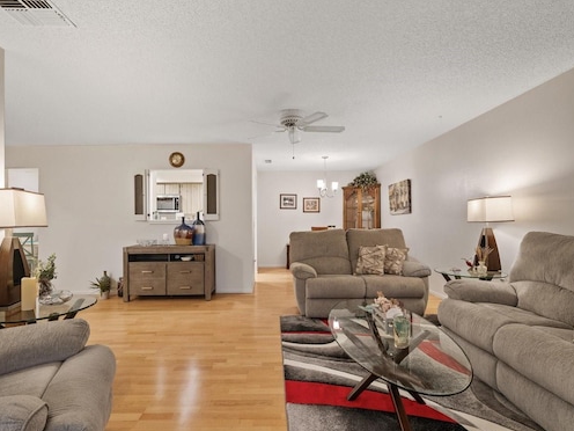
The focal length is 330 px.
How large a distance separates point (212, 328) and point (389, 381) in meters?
2.41

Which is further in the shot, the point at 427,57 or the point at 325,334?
the point at 325,334

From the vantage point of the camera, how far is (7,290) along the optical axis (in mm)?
2047

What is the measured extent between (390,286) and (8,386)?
332 cm

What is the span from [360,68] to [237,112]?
5.02ft

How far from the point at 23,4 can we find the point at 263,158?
4598 mm

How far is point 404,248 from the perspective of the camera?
14.2 feet

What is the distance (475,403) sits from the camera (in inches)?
79.8

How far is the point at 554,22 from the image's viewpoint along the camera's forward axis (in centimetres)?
220

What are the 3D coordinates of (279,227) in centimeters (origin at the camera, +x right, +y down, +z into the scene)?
(-20, 30, 808)

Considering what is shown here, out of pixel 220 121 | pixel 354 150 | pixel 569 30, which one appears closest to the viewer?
pixel 569 30

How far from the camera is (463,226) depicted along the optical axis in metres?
4.39

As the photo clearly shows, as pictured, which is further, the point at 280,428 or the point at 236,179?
the point at 236,179

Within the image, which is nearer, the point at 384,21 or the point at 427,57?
the point at 384,21

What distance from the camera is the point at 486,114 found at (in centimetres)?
395

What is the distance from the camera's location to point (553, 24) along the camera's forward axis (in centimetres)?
223

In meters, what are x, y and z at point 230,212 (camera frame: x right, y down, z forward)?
(-0.91, -0.05, 5.23)

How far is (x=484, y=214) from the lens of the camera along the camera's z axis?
11.4 ft

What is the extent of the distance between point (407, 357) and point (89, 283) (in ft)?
16.3

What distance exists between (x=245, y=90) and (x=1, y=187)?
2135 mm

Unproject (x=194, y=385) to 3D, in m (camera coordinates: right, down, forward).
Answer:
(-0.66, 1.21, 2.28)

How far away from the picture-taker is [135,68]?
8.78ft

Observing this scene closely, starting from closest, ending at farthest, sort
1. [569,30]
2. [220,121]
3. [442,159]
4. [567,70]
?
1. [569,30]
2. [567,70]
3. [220,121]
4. [442,159]
